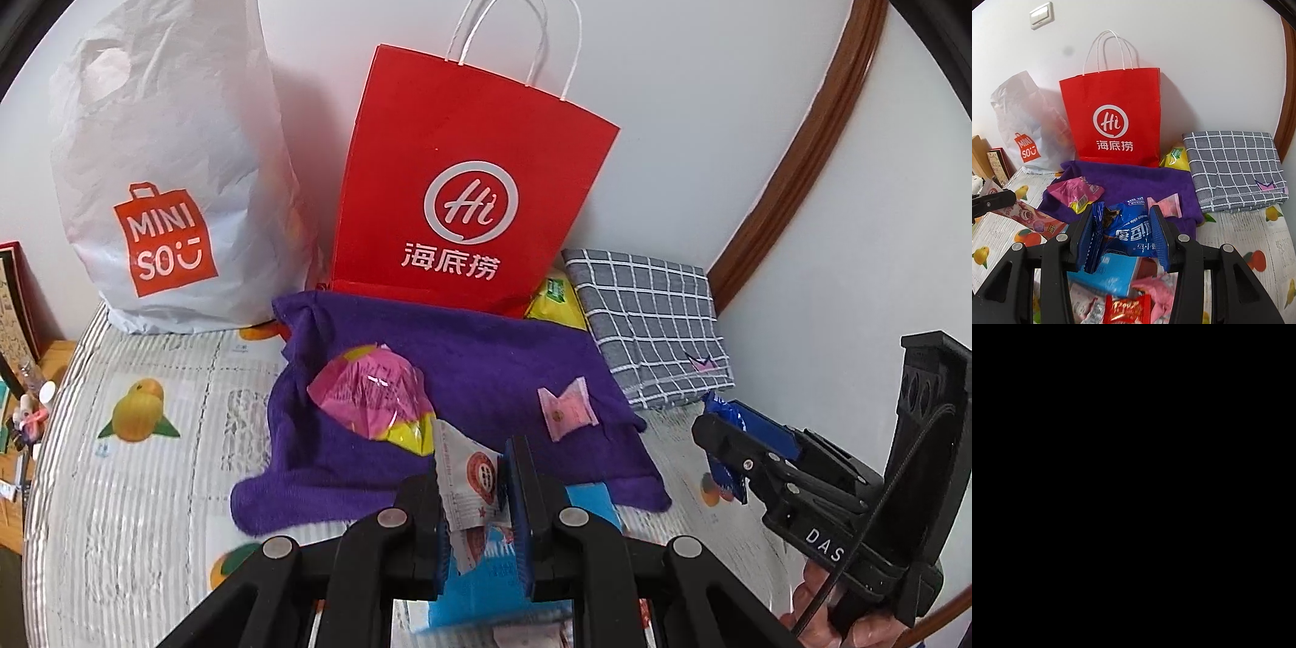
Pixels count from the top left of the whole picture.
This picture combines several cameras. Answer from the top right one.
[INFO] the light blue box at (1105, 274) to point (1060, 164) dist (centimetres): 34.0
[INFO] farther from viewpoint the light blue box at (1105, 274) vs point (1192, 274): light blue box at (1105, 274)
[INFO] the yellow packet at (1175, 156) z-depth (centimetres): 40.3
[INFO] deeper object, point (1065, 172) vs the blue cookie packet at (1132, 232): point (1065, 172)
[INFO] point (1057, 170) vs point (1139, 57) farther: point (1057, 170)
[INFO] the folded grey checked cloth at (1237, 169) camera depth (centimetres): 35.0
